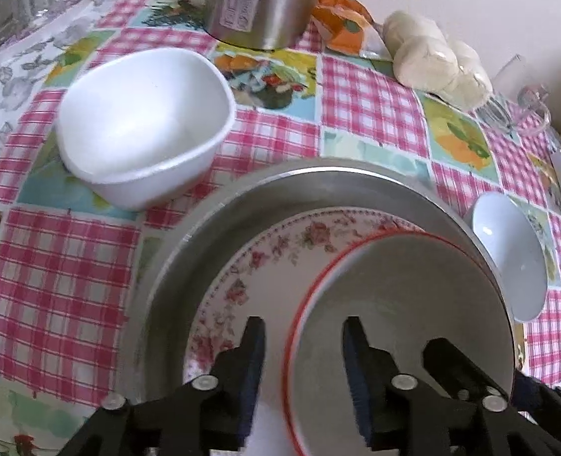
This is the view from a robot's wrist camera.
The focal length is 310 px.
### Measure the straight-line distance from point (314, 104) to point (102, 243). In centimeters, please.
distance from point (314, 104) to point (102, 243) is roughly 22.1 centimeters

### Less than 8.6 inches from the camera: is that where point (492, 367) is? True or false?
True

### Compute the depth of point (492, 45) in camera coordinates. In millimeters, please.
In this image, the depth of point (492, 45) is roughly 402 millimeters.

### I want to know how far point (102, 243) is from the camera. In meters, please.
From where the picture was taken, point (102, 243) is about 0.180 meters away.

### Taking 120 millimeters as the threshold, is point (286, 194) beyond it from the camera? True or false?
True

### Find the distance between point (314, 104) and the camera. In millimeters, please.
From where the picture was taken, point (314, 104) is about 278 millimeters away.

